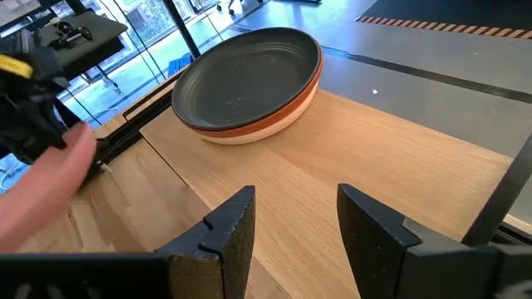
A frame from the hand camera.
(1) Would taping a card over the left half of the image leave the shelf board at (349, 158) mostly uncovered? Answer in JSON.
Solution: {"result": "yes"}
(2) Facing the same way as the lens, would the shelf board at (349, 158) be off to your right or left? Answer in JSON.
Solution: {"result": "right"}
